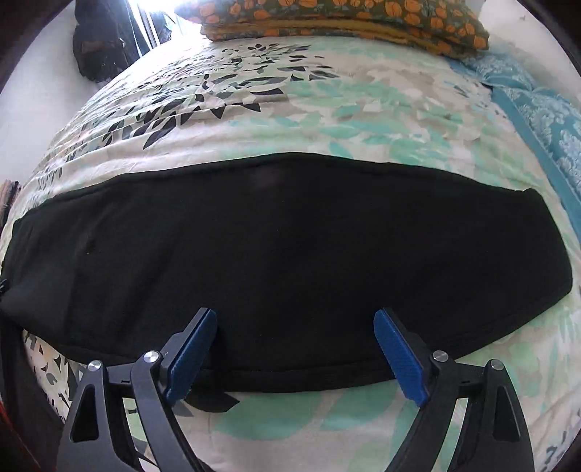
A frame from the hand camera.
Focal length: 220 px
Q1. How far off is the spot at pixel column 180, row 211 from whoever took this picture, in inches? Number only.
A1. 5.9

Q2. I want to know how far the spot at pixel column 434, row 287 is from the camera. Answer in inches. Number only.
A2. 4.6

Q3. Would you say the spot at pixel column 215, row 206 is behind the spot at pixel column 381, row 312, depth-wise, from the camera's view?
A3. yes

